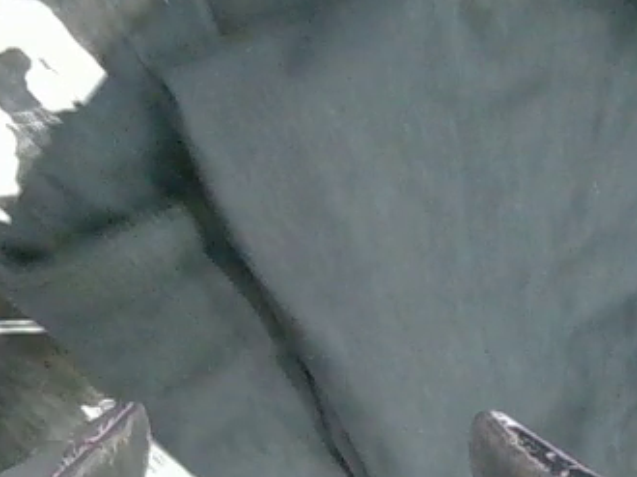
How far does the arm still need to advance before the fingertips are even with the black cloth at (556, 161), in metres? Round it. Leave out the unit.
0.11
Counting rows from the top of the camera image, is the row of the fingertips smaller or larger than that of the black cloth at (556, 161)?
larger
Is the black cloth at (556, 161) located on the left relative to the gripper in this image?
no
